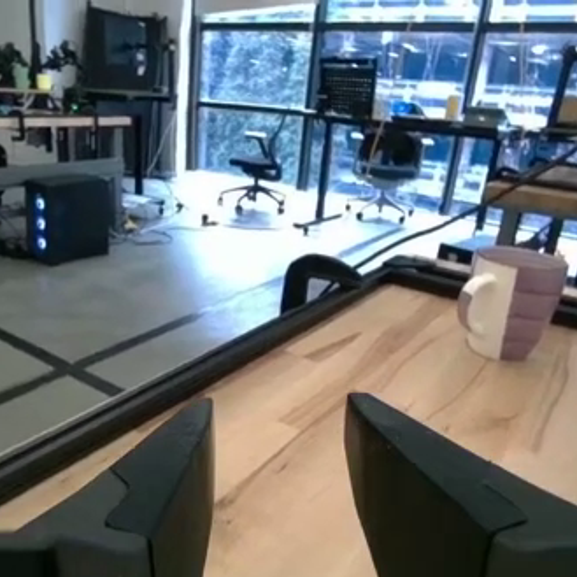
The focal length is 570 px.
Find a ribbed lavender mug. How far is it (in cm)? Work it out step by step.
Location: (512, 288)
Opposite edges: (487, 357), (527, 250)
Apparent size = √((527 - 487)² + (357 - 250)²) = 114 px
Physical size ≈ 11.6 cm
Depth = focal length × physical size / apparent size = 570 × 11.6 / 114 = 58.0 cm
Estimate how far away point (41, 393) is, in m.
1.980
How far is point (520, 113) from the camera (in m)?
3.884
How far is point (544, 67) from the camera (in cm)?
374.9
